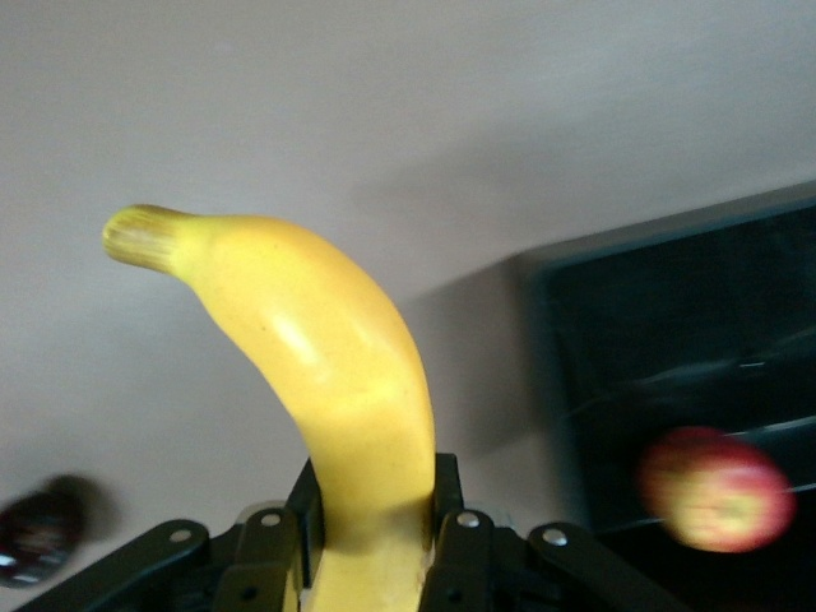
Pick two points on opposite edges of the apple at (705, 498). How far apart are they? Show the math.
Physical span ≈ 7.4 cm
Edge pixels: (670, 534), (756, 448)
Apparent span = √((756 − 670)² + (534 − 448)²) = 122 px
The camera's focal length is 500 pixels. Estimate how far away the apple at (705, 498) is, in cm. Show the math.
Depth = focal length × physical span / apparent span = 500 × 7.4 / 122 = 30.3 cm
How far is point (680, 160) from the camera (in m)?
0.308
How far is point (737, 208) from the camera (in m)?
0.312
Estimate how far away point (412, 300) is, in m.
0.329
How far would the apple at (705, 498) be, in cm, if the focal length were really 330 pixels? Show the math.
Depth = focal length × physical span / apparent span = 330 × 7.4 / 122 = 20.0 cm
